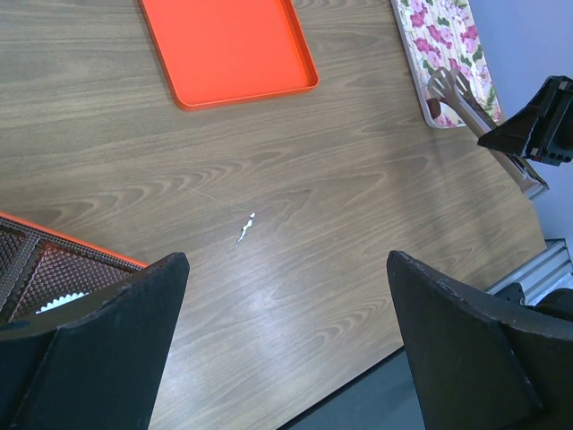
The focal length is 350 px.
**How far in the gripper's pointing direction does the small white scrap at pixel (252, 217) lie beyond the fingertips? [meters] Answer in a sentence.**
Only counting the approach direction, the small white scrap at pixel (252, 217) is forward of the fingertip plane by 0.187 meters.

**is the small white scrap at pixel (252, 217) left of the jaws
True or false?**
True

